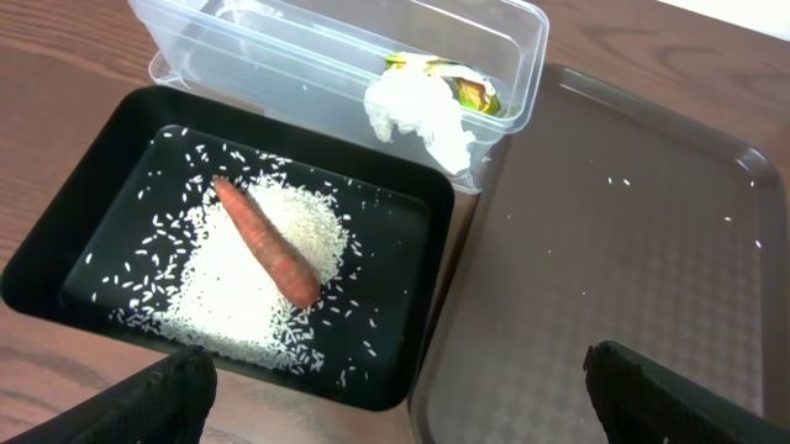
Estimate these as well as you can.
<question>Question for the scene: gripper goes 30 centimeters ahead in its facing direction — is the carrot at (286, 265) still beyond it? Yes or no?</question>
<answer>No.</answer>
<question>How far ahead of your fingertips is the black tray at (94, 222), counting only the way the gripper faces?</question>
<answer>20.4 centimeters.</answer>
<question>For alignment with the black tray at (94, 222), would you move the gripper left or right?</question>
<answer>Left.</answer>
